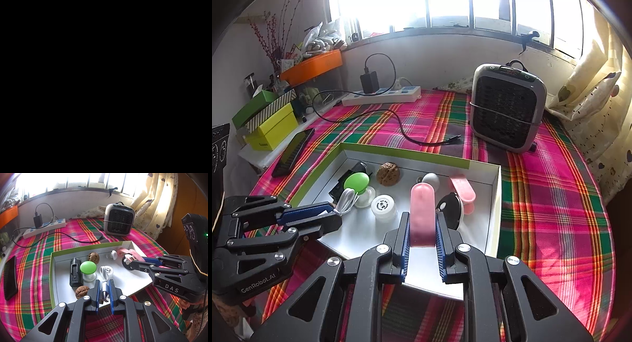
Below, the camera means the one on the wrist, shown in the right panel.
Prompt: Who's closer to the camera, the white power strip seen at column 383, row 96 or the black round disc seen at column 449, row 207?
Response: black round disc

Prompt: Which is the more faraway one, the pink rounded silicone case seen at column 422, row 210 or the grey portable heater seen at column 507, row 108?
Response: grey portable heater

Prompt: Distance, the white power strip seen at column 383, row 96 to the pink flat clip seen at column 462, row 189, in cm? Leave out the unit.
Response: 37.0

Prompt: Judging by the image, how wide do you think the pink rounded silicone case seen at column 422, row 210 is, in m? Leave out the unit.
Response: 0.017

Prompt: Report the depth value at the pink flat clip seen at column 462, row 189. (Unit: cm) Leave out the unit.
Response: 16.8

